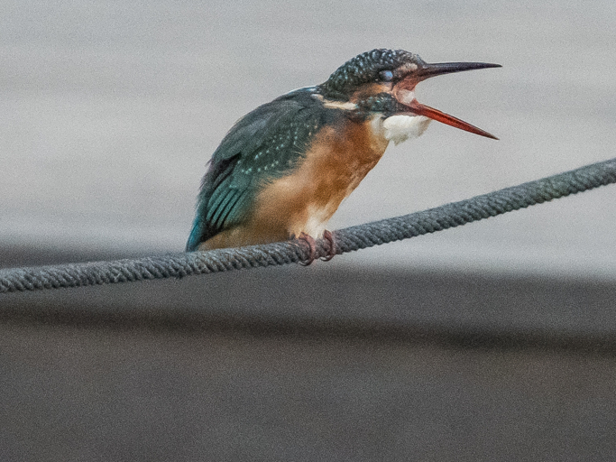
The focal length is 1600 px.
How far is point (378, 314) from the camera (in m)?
0.86
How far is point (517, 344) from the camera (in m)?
0.86
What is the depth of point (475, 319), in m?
0.86
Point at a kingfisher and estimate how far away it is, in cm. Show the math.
Pixel: (314, 152)
Endpoints: (187, 243), (485, 63)
Apparent size = sqrt((485 - 187)^2 + (243 - 63)^2) = 348 px
Real size ≈ 14.0 cm
Distance = focal length * real size / apparent size = 1600 * 14.0 / 348 = 64.4 cm
